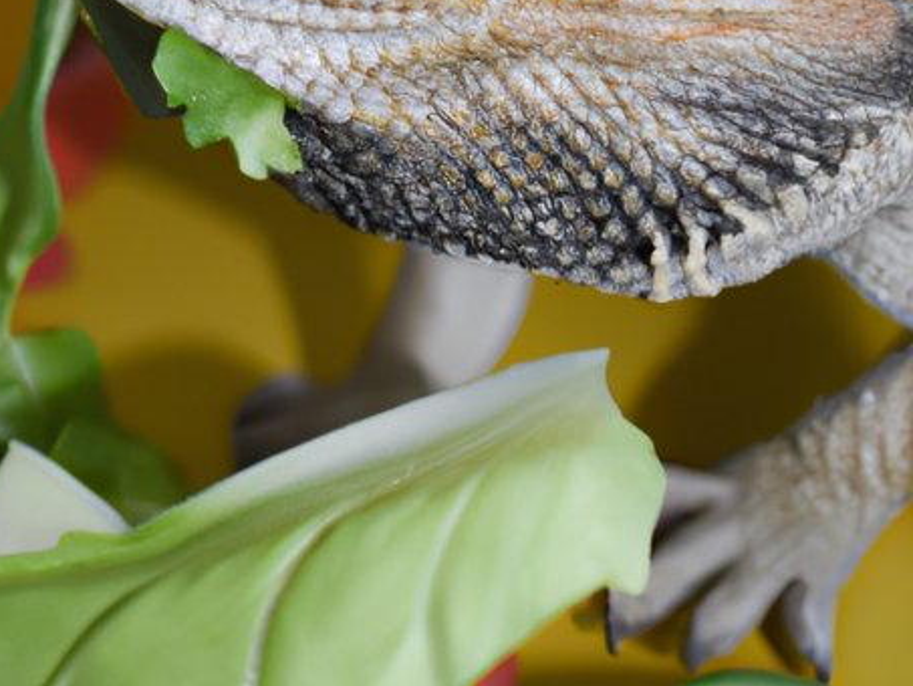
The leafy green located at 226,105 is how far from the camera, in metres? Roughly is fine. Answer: 0.16 m.
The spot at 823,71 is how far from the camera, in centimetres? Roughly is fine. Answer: Roughly 16 cm from the viewpoint.
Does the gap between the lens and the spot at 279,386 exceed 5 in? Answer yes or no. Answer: yes
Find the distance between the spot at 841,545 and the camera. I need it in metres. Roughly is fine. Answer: Roughly 0.21 m from the viewpoint.
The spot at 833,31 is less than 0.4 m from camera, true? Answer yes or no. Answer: yes
